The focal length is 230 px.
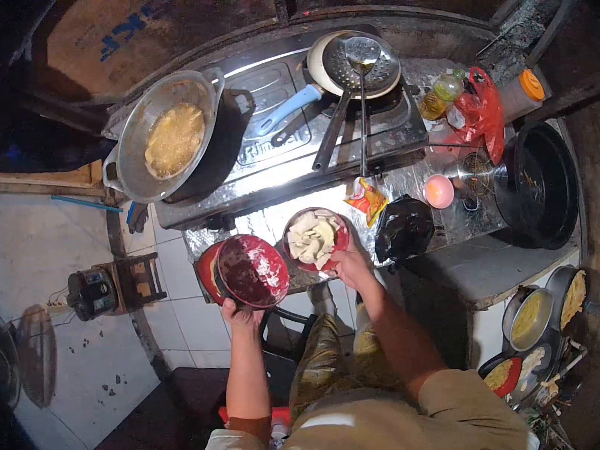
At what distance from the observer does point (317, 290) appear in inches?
45.67

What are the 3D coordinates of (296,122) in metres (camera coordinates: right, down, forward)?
(-0.011, -0.230, 0.481)

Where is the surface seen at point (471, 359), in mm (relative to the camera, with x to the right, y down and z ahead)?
(476, 379, 430)

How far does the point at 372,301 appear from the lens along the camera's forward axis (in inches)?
17.33

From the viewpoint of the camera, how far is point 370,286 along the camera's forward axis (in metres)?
0.444

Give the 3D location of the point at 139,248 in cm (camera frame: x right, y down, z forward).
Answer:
(-119.9, 16.1, 139.6)

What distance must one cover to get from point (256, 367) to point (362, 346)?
1.302 feet

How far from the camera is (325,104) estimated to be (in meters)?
0.473

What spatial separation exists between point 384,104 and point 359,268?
1.227 feet

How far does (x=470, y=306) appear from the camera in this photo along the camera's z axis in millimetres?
459

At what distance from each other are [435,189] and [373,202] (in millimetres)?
213

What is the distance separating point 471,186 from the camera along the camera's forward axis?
498 mm

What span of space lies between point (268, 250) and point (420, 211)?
39.1 centimetres

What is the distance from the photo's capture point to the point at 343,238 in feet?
1.700

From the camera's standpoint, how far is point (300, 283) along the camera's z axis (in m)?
0.666

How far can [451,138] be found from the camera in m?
0.595
